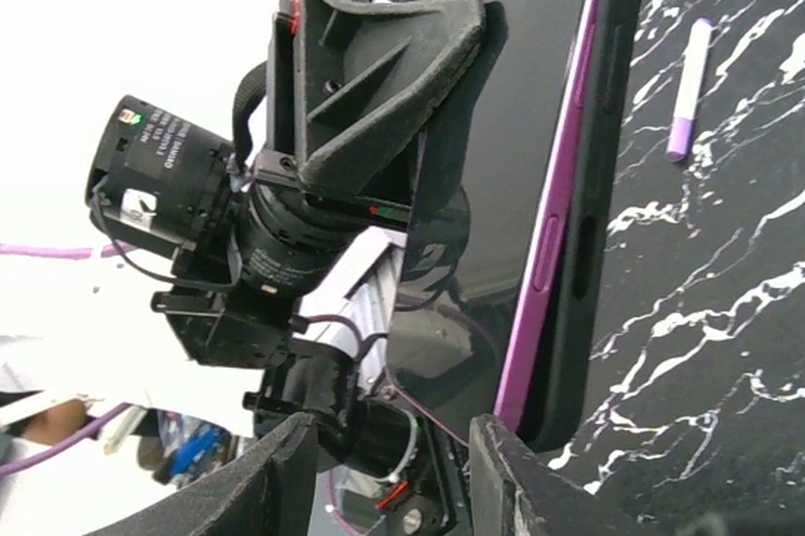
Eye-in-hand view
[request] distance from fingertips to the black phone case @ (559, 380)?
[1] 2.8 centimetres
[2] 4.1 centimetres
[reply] [2] 4.1 centimetres
